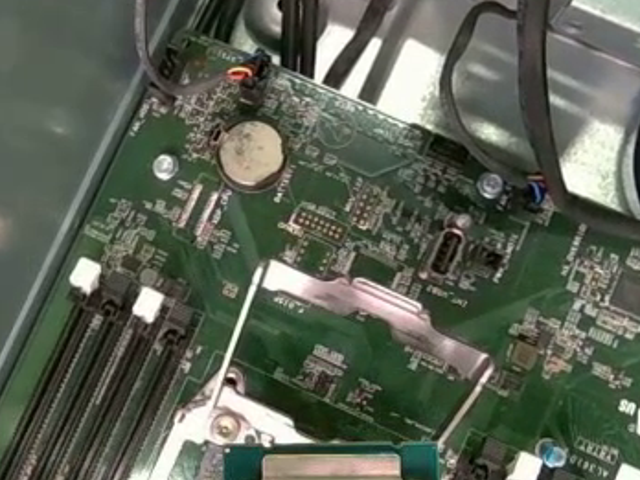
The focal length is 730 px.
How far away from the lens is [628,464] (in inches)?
8.63

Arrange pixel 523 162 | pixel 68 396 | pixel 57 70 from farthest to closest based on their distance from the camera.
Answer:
1. pixel 523 162
2. pixel 68 396
3. pixel 57 70

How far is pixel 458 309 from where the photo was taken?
0.733 feet

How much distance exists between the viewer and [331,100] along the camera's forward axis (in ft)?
0.754

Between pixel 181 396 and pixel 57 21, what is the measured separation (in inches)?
4.46

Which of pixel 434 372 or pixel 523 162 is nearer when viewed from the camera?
pixel 434 372

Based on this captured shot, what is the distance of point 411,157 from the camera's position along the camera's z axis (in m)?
0.228

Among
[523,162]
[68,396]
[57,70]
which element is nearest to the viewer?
[57,70]

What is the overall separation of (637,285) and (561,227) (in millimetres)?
28

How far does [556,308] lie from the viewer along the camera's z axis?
0.224 m

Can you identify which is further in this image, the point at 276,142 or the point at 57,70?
the point at 276,142

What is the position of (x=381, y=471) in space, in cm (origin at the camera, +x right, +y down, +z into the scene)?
(1.3, 4.9, 15.3)

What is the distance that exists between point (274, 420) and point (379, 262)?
57mm

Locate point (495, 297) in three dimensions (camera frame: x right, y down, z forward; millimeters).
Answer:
(53, 17, 224)

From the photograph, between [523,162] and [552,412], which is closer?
[552,412]

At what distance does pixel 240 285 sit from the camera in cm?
22.3

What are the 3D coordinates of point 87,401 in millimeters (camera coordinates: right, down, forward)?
(-70, 49, 216)

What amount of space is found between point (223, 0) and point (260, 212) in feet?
0.255

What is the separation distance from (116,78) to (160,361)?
8.5 cm

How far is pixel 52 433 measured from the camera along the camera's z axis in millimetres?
215

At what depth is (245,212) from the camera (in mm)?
226

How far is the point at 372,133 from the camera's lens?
0.751ft

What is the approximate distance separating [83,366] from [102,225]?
0.044 m
